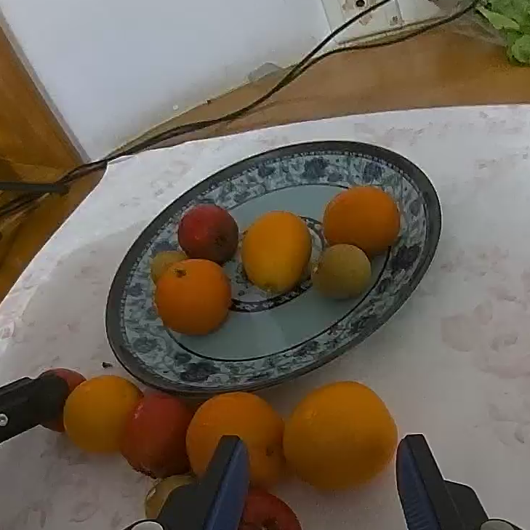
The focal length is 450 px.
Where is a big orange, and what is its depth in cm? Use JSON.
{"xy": [339, 435], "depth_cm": 13.0}
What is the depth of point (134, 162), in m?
0.392
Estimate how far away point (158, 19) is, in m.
0.375
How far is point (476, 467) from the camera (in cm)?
13.7
